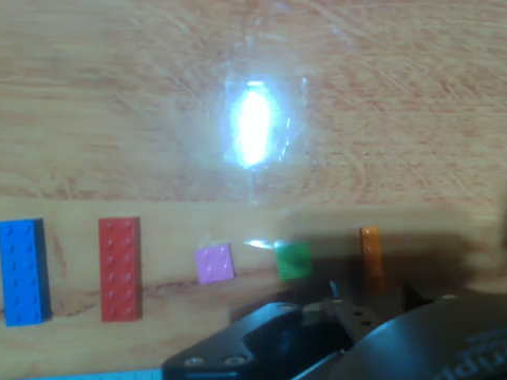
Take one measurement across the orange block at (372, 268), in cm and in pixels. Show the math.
Real span ≈ 3.5 cm
Endpoints: (368, 227), (376, 295)
Apparent span = sqrt((376 - 368)^2 + (295 - 227)^2) = 68 px
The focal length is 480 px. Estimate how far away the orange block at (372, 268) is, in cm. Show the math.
Distance = focal length * real span / apparent span = 480 * 3.5 / 68 = 24.7 cm
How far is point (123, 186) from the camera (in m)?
0.231
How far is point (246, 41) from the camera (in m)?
0.232
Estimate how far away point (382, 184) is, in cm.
23.8
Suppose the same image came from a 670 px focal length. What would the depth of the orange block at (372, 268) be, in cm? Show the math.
Distance = focal length * real span / apparent span = 670 * 3.5 / 68 = 34.5 cm
